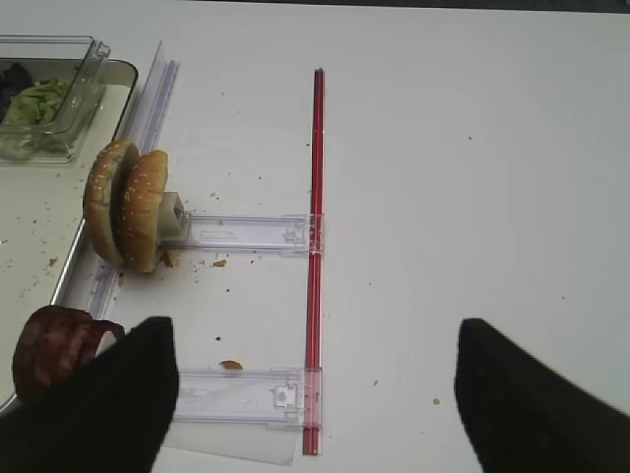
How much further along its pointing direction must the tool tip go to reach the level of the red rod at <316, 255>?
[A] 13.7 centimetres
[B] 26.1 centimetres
B
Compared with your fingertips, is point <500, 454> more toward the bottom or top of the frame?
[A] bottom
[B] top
A
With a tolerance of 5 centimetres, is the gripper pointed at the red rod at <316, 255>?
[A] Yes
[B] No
B
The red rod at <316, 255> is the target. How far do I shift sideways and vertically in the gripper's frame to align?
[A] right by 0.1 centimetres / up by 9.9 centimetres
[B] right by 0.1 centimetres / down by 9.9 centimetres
B
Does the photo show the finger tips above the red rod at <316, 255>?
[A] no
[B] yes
A
